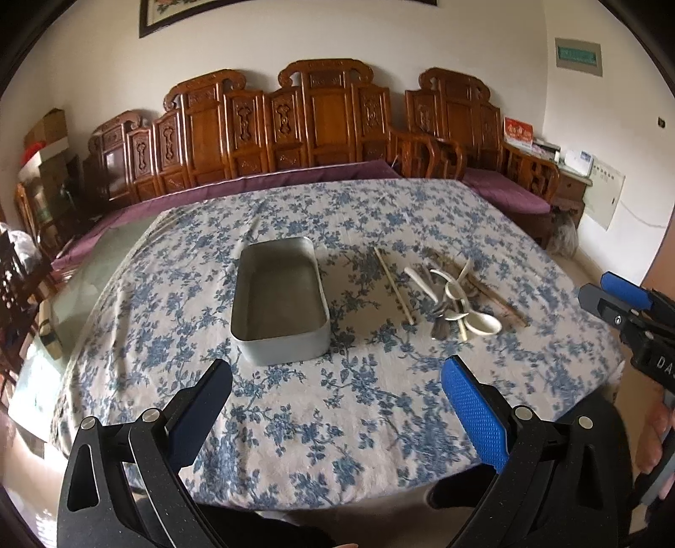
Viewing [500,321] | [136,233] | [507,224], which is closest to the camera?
[500,321]

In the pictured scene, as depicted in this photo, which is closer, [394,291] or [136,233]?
[394,291]

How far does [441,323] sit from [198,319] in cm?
36.9

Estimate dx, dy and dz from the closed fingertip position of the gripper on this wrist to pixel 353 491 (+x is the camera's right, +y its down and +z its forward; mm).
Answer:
(16, 164, 64)

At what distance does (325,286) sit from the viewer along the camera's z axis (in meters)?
0.417

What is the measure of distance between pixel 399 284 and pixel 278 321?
0.651 ft

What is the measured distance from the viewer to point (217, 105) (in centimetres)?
105.0

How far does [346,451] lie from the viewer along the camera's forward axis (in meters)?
0.228

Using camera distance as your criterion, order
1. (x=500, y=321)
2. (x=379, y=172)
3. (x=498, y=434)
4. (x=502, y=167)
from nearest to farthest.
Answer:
1. (x=498, y=434)
2. (x=500, y=321)
3. (x=379, y=172)
4. (x=502, y=167)

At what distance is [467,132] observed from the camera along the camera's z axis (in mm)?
1252

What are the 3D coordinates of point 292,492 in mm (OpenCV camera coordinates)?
(-44, 202, 193)

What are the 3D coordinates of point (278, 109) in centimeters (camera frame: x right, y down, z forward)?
(-31.4, -94.9, 113.0)

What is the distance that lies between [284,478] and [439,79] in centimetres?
178.6

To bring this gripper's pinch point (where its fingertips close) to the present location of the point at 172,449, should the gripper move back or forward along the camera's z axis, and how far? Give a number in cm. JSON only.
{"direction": "back", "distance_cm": 7.4}

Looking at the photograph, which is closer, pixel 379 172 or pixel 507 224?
pixel 507 224

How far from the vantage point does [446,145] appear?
0.907 metres

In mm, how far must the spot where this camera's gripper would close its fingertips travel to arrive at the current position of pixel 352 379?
179

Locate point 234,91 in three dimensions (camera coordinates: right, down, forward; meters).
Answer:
(-0.556, -1.063, 1.030)

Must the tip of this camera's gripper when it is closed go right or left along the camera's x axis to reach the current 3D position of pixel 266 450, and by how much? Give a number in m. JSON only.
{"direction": "left", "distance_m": 0.074}

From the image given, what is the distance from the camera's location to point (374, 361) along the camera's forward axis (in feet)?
1.017

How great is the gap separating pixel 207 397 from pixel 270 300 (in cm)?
31.3

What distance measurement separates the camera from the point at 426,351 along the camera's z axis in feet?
1.039

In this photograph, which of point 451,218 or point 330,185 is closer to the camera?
point 451,218

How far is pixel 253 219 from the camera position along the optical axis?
1.984 ft

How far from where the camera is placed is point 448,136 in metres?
1.263

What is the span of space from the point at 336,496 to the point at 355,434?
73mm
